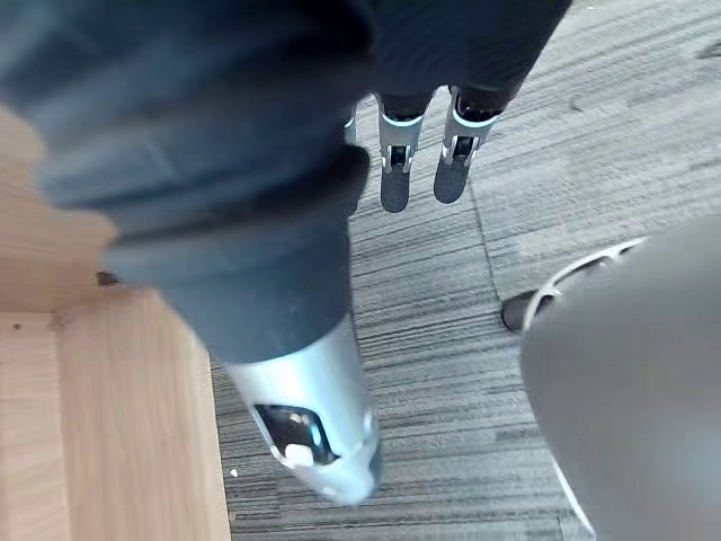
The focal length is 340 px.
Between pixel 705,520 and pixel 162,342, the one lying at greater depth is pixel 162,342.
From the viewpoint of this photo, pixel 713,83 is 489 millimeters away.
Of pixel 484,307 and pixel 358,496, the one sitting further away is pixel 484,307.
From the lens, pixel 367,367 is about 619 millimeters away.
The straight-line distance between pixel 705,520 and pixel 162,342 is 762 millimeters.
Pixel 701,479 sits 87 millimeters from the camera.
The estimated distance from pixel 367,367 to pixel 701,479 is 545 millimeters.
